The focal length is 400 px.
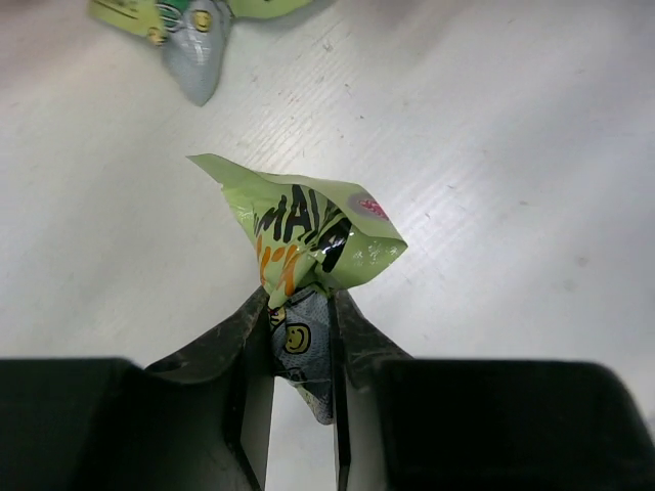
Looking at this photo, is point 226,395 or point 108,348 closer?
point 226,395

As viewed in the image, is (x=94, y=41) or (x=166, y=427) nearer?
(x=166, y=427)

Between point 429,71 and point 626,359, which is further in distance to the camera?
point 626,359

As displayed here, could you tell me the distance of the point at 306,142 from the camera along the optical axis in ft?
0.693

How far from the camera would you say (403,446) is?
36mm

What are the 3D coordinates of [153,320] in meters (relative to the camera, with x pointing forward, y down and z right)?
(0.221, 0.039, -0.092)

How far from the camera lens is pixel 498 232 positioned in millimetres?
223

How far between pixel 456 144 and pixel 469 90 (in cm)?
2.9

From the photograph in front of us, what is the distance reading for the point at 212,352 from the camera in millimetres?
84

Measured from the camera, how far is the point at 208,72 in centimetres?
20.0

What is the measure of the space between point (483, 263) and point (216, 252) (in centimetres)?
14.8

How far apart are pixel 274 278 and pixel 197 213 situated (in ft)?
0.353

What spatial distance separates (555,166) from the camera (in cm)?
21.9

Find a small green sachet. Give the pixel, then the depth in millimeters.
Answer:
[306, 230], 119 millimeters

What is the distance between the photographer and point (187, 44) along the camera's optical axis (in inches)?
7.50

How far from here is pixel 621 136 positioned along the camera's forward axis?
0.715ft

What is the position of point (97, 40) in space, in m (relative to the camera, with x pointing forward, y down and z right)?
(0.200, -0.105, -0.112)
